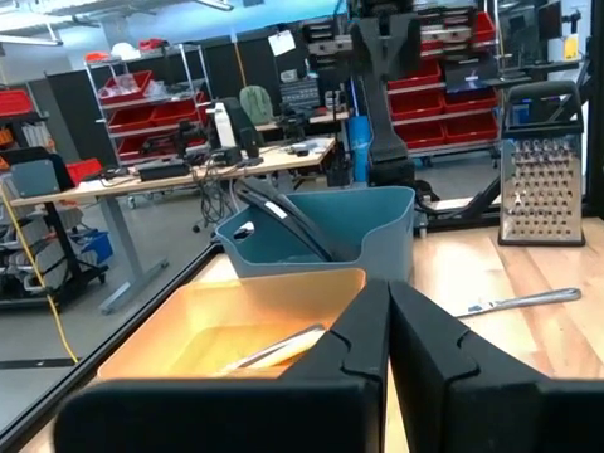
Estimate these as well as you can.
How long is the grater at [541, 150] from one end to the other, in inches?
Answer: 10.0 inches.
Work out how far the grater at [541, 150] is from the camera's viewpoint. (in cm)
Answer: 63.4 centimeters.
